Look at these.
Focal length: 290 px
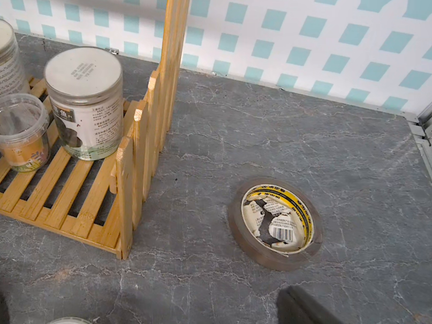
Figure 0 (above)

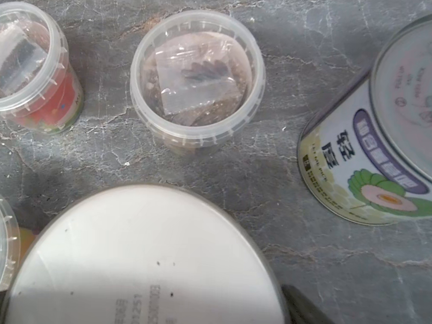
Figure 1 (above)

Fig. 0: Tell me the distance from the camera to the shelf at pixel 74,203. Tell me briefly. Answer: Roughly 31.5 centimeters.
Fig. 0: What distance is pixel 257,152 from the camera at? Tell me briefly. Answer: Pixel 257,152 sits about 44.3 centimeters away.
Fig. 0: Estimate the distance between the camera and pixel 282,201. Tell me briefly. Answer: Roughly 39.0 centimeters.
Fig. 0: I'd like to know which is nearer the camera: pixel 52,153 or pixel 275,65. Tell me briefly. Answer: That would be pixel 52,153.
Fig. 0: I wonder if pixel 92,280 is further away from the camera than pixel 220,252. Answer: no
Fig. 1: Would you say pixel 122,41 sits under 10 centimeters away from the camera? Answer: no
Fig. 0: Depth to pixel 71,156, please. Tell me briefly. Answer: It's about 33.5 centimeters away.
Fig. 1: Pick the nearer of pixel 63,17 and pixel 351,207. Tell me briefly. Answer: Pixel 351,207 is in front.
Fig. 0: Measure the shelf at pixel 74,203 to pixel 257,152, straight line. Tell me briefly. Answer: It's about 26.3 centimeters.
